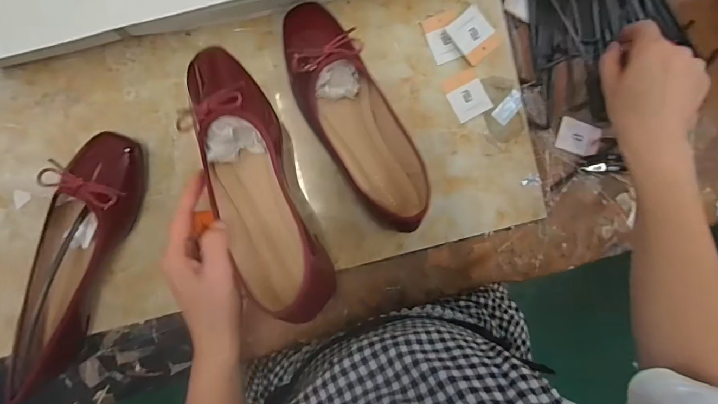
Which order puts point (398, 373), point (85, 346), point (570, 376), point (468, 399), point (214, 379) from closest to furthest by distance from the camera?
point (468, 399) → point (398, 373) → point (214, 379) → point (85, 346) → point (570, 376)

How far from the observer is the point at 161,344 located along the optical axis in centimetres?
45.8

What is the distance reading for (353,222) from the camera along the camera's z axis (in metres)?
0.455

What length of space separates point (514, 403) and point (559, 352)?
3.012 ft

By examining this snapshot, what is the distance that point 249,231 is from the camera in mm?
376

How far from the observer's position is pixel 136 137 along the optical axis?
430 mm

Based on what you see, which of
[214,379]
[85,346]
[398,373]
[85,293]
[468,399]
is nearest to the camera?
[468,399]

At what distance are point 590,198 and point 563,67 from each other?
15.6 cm

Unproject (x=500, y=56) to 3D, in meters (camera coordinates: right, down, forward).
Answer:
(0.158, -0.162, 0.459)

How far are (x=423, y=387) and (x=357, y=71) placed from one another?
297mm

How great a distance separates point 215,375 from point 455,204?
295mm

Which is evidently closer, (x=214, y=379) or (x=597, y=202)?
(x=214, y=379)

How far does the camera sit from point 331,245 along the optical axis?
45.3 centimetres

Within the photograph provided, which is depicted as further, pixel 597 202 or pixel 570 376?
pixel 570 376

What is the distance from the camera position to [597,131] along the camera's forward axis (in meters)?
0.482

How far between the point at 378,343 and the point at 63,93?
407mm

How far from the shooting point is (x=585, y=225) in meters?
0.488

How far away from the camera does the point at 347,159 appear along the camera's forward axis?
43.9 centimetres

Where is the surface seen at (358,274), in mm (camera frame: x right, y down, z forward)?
(0, 81, 458)

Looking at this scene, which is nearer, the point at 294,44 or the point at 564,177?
the point at 294,44

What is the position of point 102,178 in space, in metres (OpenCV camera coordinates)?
(-0.246, -0.022, 0.394)

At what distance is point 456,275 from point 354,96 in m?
0.229

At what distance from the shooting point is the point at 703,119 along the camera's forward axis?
1.675 feet
